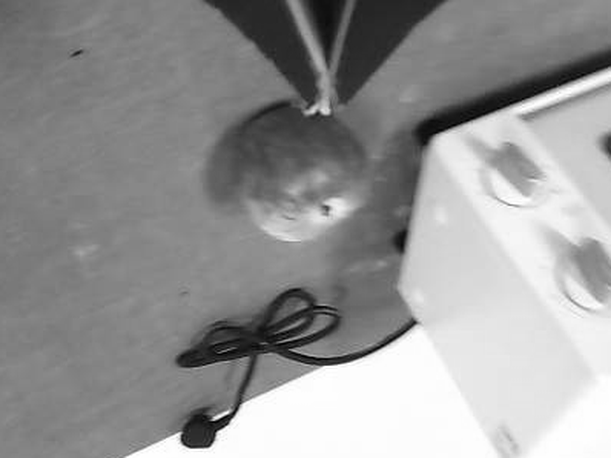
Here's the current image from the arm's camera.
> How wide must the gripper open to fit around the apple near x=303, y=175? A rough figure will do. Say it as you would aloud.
seven centimetres
